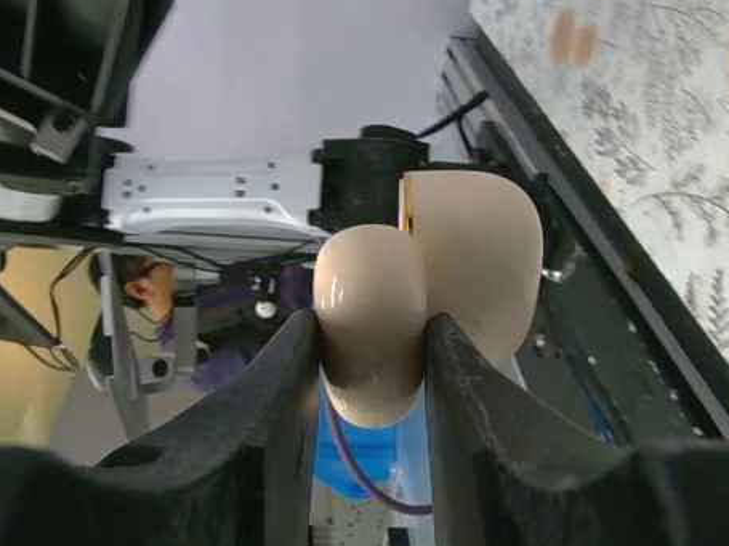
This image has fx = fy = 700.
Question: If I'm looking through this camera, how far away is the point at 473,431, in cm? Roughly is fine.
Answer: Approximately 8 cm

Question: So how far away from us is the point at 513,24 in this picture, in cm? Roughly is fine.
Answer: Approximately 58 cm

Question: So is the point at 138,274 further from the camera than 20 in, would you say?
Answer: Yes

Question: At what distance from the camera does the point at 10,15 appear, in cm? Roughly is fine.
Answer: Approximately 19 cm

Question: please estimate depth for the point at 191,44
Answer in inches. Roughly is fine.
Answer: Approximately 30 in

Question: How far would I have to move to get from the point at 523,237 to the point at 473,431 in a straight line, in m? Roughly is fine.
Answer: Approximately 0.07 m

